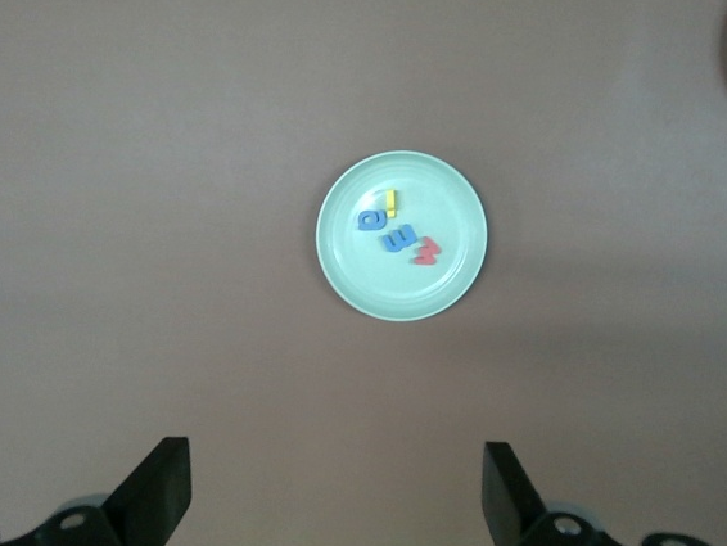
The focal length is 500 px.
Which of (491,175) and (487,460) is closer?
(487,460)

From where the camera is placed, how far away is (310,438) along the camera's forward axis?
65.9 centimetres

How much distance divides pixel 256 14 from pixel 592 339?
1.853 ft

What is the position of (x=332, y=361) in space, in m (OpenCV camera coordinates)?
(-0.040, 0.114, 0.641)

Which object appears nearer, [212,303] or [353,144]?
[353,144]

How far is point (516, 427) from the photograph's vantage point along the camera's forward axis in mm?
640

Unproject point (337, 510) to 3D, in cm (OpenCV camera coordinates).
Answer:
(-3.6, 32.4, 67.3)

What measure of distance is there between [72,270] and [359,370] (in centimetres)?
39.1

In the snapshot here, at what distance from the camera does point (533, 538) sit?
10.1 centimetres

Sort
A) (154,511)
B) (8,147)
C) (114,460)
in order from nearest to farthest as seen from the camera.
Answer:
(154,511)
(8,147)
(114,460)

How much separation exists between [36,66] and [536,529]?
727mm

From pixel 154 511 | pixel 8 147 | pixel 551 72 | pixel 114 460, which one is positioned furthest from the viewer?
pixel 114 460

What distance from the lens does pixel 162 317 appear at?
0.645 metres

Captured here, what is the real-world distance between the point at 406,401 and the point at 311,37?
18.10 inches

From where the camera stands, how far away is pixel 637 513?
64.9 cm

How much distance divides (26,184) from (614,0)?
738 mm

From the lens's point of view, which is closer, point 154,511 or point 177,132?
point 154,511

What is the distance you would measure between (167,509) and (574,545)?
0.103m

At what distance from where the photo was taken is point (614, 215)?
0.592 meters

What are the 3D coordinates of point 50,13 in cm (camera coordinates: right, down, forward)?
(-37.2, -30.8, 59.4)

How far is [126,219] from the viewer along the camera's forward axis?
62.7 centimetres

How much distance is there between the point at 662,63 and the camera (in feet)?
1.851

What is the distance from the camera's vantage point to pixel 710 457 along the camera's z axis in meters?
0.632
